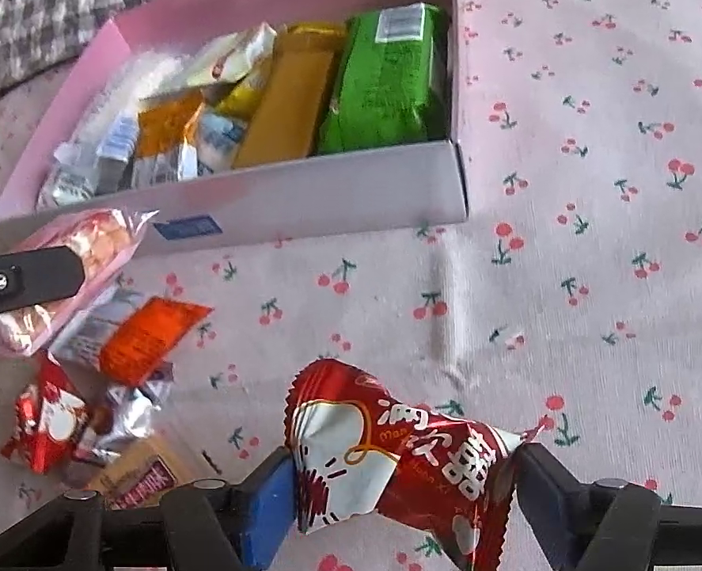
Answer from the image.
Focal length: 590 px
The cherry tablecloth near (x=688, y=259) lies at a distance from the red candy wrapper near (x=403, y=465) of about 15 cm.
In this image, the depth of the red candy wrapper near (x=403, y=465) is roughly 12 cm.
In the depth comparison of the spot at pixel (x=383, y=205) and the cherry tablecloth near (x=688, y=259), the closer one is the cherry tablecloth near (x=688, y=259).
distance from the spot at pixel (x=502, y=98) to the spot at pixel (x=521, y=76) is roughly 2 cm
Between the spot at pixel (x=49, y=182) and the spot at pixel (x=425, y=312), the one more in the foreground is the spot at pixel (x=425, y=312).
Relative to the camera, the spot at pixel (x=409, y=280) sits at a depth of 23 cm.
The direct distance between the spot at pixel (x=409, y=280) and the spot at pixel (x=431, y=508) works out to 12 cm.
